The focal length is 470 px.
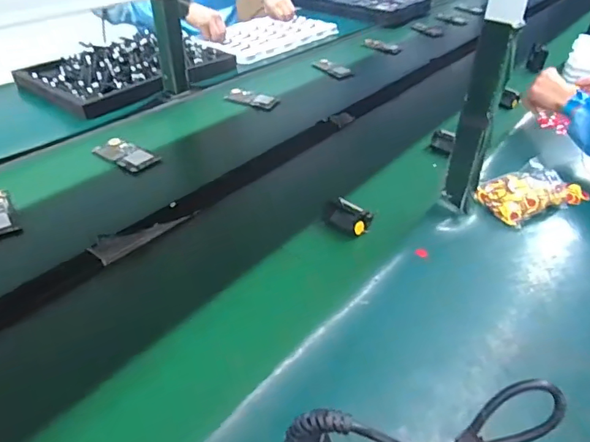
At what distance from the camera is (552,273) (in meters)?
0.682

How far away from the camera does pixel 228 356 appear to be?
0.618 meters

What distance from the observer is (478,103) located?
65.7cm

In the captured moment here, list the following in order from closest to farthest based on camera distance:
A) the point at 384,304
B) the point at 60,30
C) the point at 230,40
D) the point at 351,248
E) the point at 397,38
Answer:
the point at 384,304 → the point at 351,248 → the point at 60,30 → the point at 230,40 → the point at 397,38

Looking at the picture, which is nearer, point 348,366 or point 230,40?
point 348,366

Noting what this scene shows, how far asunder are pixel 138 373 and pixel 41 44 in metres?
0.949

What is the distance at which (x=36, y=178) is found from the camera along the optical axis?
0.827m

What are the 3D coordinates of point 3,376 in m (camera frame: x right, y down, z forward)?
(-0.373, 0.200, 0.636)

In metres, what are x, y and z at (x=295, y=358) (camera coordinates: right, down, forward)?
(0.001, 0.156, 0.535)

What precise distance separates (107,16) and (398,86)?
791 mm

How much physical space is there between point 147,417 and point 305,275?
0.862ft

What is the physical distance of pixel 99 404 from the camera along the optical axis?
0.518 meters

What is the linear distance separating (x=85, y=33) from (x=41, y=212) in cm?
68.8

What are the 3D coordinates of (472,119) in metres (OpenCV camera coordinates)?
(0.260, -0.148, 0.674)

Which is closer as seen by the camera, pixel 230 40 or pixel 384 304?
pixel 384 304

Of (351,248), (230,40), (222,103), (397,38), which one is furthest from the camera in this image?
(397,38)

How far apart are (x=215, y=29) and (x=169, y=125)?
44.9 cm

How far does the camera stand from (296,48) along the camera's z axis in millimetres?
1380

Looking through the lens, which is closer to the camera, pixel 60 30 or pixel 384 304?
pixel 384 304

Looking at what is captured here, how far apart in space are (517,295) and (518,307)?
2.1 centimetres

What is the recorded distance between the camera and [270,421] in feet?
1.565

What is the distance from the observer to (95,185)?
817 mm

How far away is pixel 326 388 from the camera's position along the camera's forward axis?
1.654 ft
